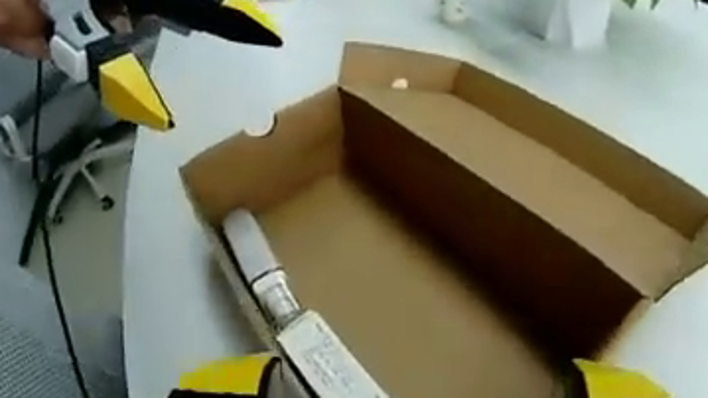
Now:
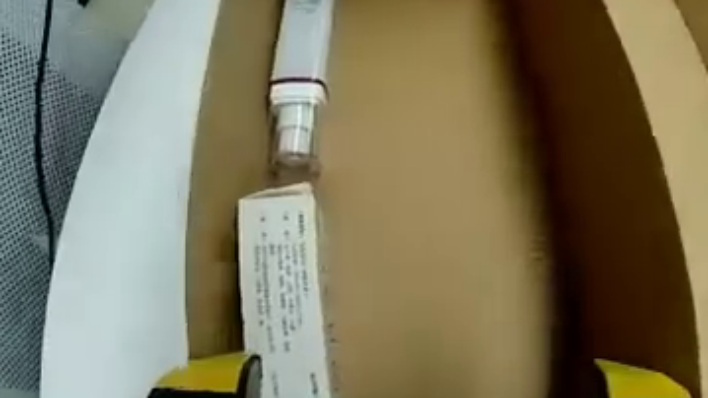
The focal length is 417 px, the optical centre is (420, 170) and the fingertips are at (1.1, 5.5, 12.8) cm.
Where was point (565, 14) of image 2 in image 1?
[398, 154]
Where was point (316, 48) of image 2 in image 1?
[265, 251]
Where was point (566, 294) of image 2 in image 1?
[512, 304]
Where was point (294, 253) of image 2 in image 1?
[327, 344]
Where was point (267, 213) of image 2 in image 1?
[297, 334]
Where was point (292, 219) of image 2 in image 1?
[314, 329]
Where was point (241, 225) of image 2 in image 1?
[286, 346]
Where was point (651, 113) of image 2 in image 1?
[485, 176]
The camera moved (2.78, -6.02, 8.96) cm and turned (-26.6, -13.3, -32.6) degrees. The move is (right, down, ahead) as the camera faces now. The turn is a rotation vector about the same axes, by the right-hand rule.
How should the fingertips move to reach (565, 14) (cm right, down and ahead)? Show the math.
In image 1: (398, 154)
Lens distortion: too large to triangulate
Depth by eye ≈ 18.8 cm
Right of the camera ≈ 7.2 cm
Down from the camera ≈ -7.8 cm
From the fingertips = (right, down, depth) - fingertips = (7.2, -7.8, 18.8) - (1.1, 5.5, 12.8) = (6.1, -13.3, 6.0) cm
Between the fingers? no
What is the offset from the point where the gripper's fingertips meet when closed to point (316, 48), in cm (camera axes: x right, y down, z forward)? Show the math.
In image 1: (265, 251)
Lens distortion: too large to triangulate
Depth by eye ≈ 20.2 cm
Right of the camera ≈ -5.3 cm
Down from the camera ≈ -6.3 cm
From the fingertips = (right, down, depth) - fingertips = (-5.3, -6.3, 20.2) - (1.1, 5.5, 12.8) = (-6.4, -11.8, 7.4) cm
Between the fingers? no
